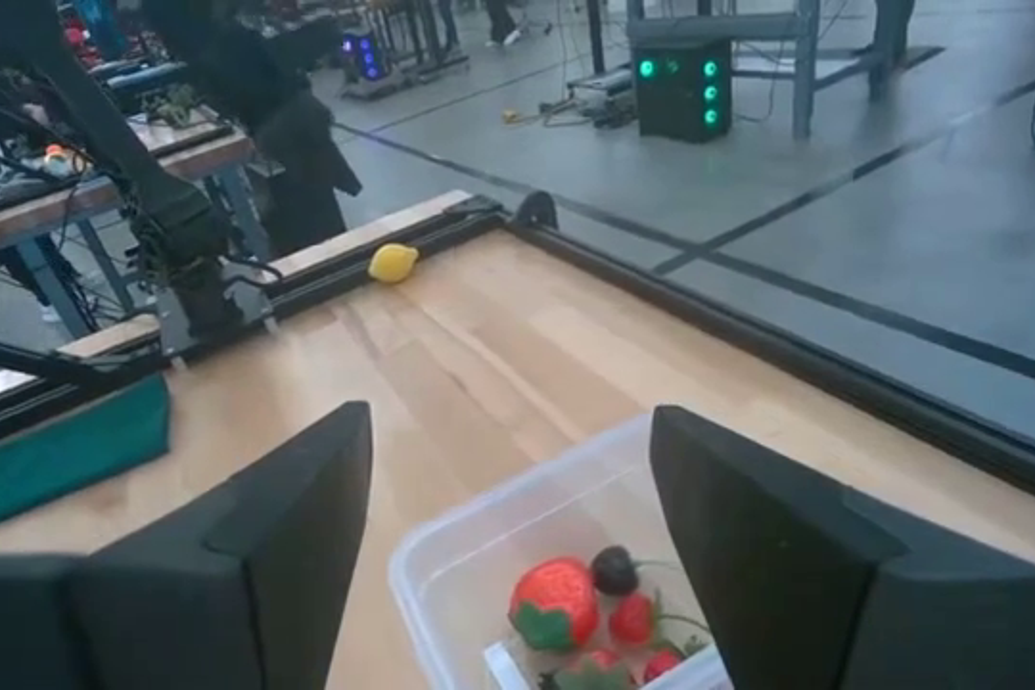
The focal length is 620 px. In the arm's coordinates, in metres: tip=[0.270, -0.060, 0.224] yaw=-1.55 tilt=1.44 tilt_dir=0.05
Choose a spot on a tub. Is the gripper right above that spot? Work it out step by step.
Tub: at (483, 560)
Going straight down, the gripper lands: below the image
Offset right in the image ~ -0.040 m
Offset up in the image ~ 0.137 m
Image right, in the arm's axes = (cos(yaw), sin(yaw)) = (cos(-1.55), sin(-1.55)) = (0.021, -1.000)
Image up, in the arm's axes = (-sin(yaw), cos(yaw)) = (1.000, 0.021)
Move = offset right * image right + offset up * image up = -0.040 * (0.021, -1.000) + 0.137 * (1.000, 0.021) = (0.136, 0.043) m
Goal = tip + move = (0.270, -0.060) + (0.136, 0.043) = (0.406, -0.017) m
Distance to move = sqrt(0.136**2 + 0.043**2) = 0.143 m
Lined up (within 0.02 m)? 0.143 >= 0.02, so no
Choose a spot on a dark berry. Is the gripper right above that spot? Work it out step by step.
Dark berry: at (616, 568)
Going straight down, the gripper lands: below the image
Offset right in the image ~ 0.025 m
Offset up in the image ~ 0.152 m
Image right, in the arm's axes = (cos(yaw), sin(yaw)) = (cos(-1.55), sin(-1.55)) = (0.021, -1.000)
Image up, in the arm's axes = (-sin(yaw), cos(yaw)) = (1.000, 0.021)
Move = offset right * image right + offset up * image up = 0.025 * (0.021, -1.000) + 0.152 * (1.000, 0.021) = (0.153, -0.022) m
Goal = tip + move = (0.270, -0.060) + (0.153, -0.022) = (0.423, -0.082) m
Distance to move = sqrt(0.153**2 + (-0.022)**2) = 0.155 m
Lined up (within 0.02 m)? 0.155 >= 0.02, so no
